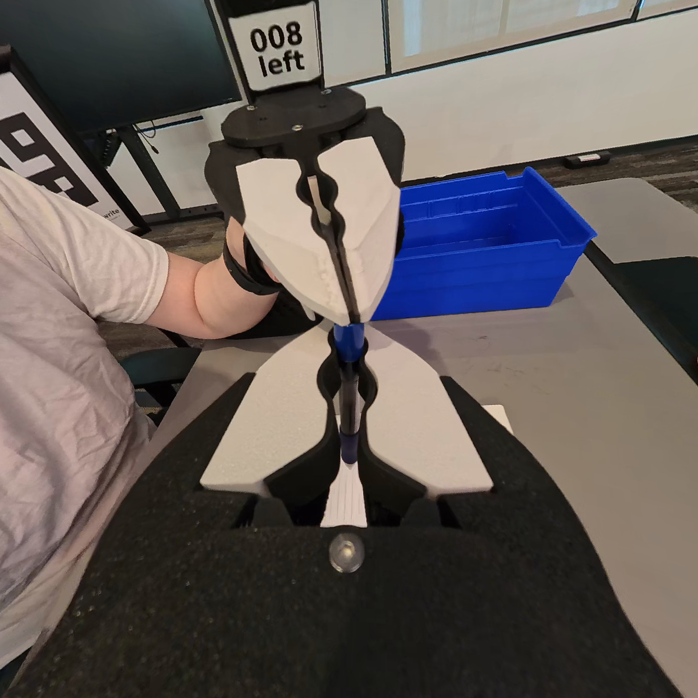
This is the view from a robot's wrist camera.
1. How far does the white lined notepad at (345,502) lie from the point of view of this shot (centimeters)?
26.3
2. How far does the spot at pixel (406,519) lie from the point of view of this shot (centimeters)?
5.6
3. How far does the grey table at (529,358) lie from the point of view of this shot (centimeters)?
33.3
